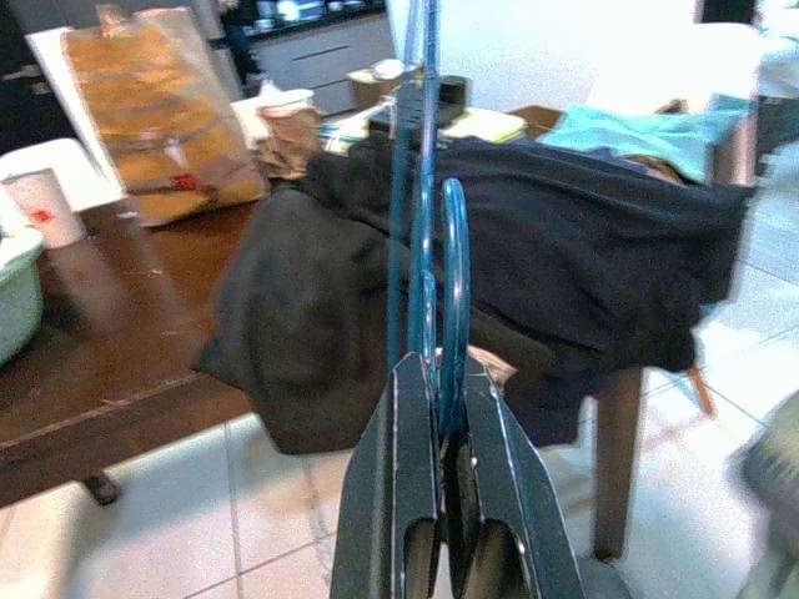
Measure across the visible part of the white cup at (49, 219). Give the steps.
Actual span ≈ 12.3 cm
Edge pixels: (25, 174), (64, 245)
Apparent span = √((64 − 25)² + (245 − 174)²) = 81 px
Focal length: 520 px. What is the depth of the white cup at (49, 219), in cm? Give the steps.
Depth = focal length × actual span / apparent span = 520 × 12.3 / 81 = 79.0 cm
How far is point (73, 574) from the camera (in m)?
1.200
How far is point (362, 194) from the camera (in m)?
0.455
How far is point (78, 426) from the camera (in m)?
0.458
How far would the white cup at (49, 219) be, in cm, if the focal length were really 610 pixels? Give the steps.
Depth = focal length × actual span / apparent span = 610 × 12.3 / 81 = 92.6 cm
